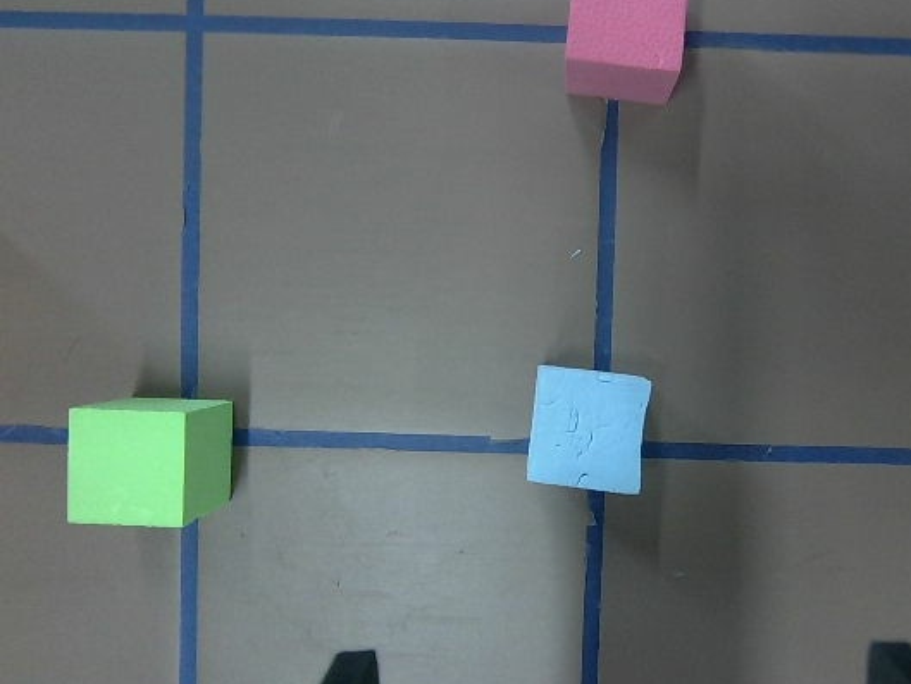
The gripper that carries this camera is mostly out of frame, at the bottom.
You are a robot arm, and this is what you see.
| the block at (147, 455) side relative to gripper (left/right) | left |
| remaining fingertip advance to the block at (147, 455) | 24.7 cm |
